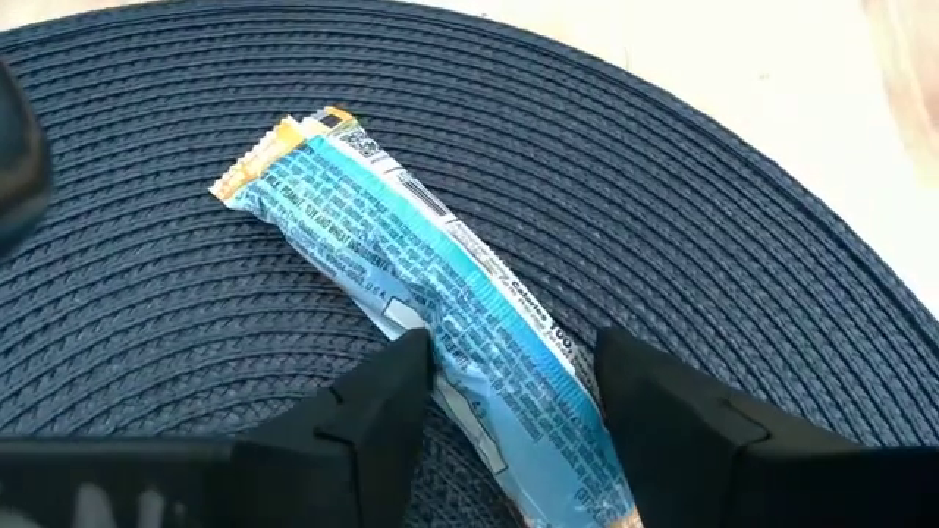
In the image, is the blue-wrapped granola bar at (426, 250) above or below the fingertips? above
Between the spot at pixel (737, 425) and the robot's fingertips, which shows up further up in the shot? the robot's fingertips
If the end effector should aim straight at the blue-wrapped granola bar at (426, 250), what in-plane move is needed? 2.1 centimetres left / 2.1 centimetres up
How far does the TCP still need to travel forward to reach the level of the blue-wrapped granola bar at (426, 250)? approx. 1.0 centimetres
